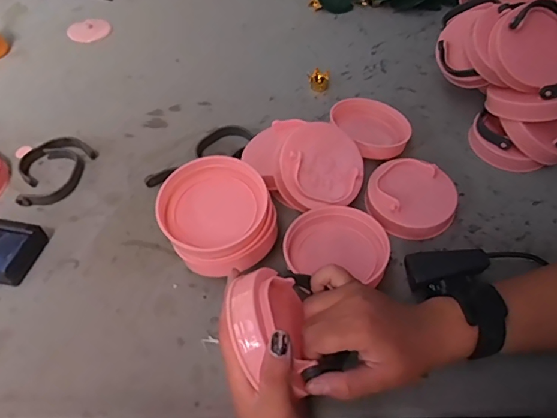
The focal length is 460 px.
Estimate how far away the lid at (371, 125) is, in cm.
55.6
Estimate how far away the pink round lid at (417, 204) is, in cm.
49.1
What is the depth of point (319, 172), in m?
0.477
